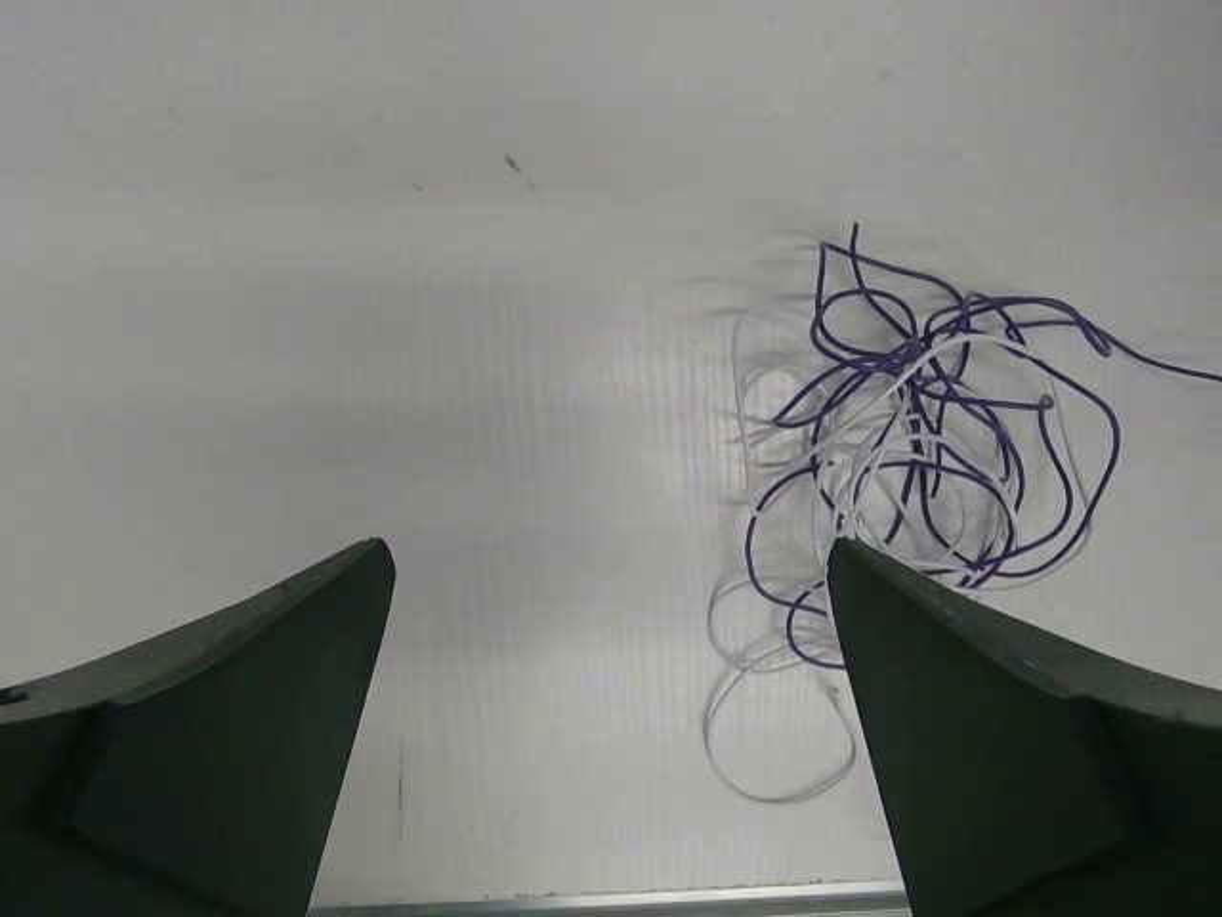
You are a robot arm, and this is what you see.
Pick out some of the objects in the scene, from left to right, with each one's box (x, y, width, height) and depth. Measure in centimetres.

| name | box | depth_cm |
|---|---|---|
| white cord | [703, 308, 385, 496] | 27.4 |
| purple cord | [745, 224, 477, 445] | 27.1 |

